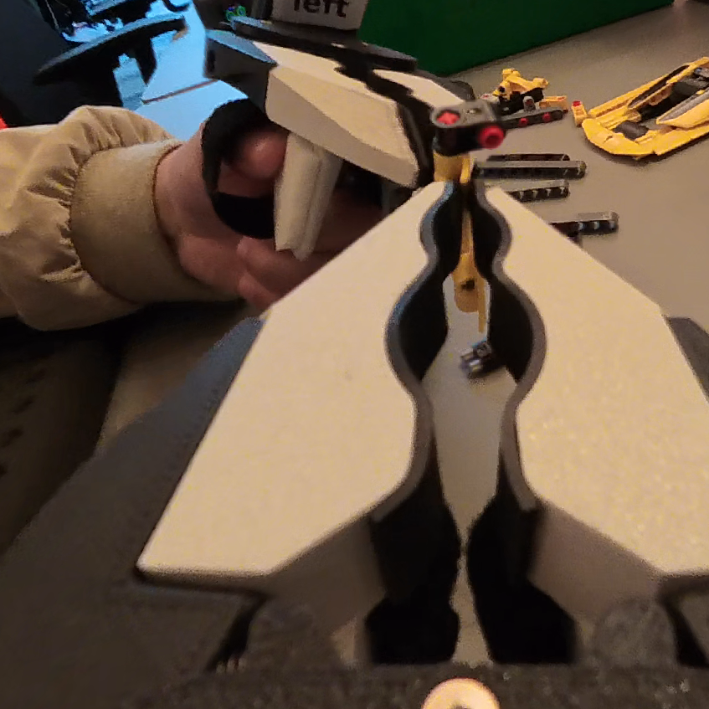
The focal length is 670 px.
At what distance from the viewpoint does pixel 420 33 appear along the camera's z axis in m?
0.52

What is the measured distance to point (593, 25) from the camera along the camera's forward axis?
20.76 inches

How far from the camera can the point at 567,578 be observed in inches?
2.81

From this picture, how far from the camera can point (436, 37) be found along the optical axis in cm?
52.8

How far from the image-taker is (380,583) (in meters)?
0.08

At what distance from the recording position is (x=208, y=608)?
68mm

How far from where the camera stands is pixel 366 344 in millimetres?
93

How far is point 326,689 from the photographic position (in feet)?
0.19

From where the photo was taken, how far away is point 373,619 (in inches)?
8.80
